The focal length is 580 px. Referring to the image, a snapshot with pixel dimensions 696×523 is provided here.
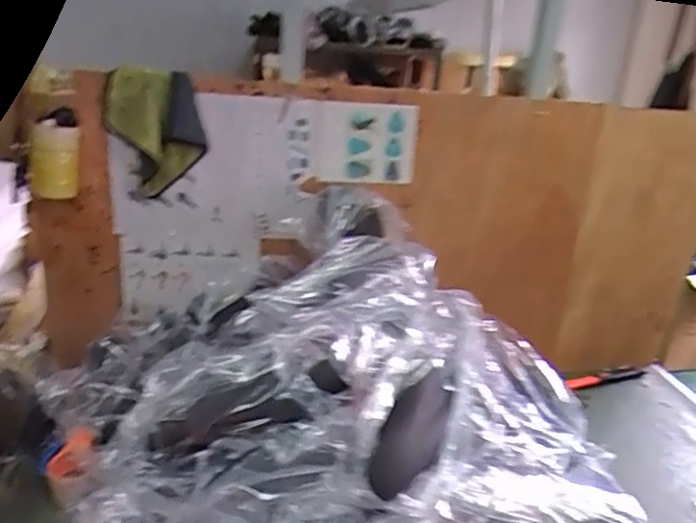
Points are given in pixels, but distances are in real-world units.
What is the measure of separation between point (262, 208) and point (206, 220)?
4.77 inches

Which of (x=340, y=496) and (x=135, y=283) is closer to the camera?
(x=340, y=496)

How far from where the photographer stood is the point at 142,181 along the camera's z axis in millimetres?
1166

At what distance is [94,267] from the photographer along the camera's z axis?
4.000 feet

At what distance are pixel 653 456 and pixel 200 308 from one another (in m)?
0.989

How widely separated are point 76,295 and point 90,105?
0.404 m

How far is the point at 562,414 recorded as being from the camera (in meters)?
0.867

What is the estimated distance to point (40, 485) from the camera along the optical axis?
107.0 centimetres

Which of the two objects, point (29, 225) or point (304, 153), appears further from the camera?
point (29, 225)

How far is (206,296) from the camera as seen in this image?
1185 millimetres

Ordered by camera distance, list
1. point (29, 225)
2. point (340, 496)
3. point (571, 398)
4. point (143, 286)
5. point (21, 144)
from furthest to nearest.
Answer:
point (29, 225) > point (143, 286) > point (21, 144) > point (571, 398) > point (340, 496)

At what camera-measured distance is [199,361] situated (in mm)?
791

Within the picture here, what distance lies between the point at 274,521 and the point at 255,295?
353 millimetres

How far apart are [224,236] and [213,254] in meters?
0.045

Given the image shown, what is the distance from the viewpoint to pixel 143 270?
122.1 cm

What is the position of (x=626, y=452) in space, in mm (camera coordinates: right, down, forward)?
(590, 404, 1235)

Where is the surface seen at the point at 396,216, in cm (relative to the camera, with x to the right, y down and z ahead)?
(8.3, -7.6, 99.7)

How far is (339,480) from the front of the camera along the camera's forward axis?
0.570 m

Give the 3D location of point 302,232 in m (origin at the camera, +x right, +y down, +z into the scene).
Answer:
(-0.098, -0.063, 1.251)

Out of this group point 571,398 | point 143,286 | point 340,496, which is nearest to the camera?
point 340,496

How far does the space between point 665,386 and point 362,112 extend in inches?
39.96

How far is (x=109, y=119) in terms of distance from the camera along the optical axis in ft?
3.739

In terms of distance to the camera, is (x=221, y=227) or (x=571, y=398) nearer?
(x=571, y=398)
